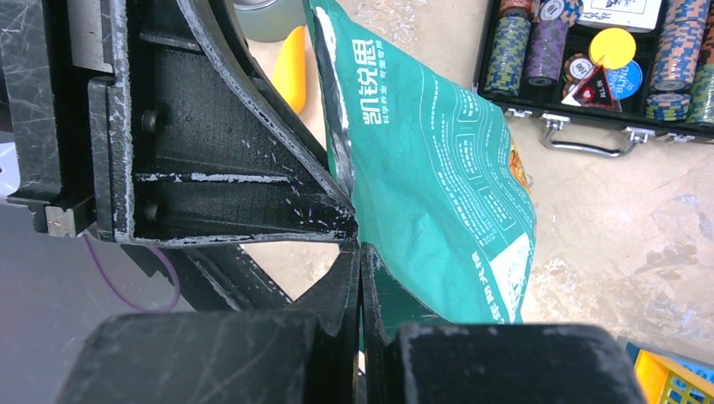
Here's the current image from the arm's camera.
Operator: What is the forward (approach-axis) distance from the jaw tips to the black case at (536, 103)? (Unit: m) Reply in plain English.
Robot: Projected onto the approach axis, the distance from the fingertips to the black case at (536, 103) comes to 0.302 m.
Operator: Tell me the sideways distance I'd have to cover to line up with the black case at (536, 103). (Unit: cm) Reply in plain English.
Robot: The lateral move that lines the hand up with the black case at (536, 103) is 20.8 cm to the right.
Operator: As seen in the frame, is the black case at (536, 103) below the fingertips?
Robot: No.
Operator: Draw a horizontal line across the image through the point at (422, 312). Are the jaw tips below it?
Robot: No.
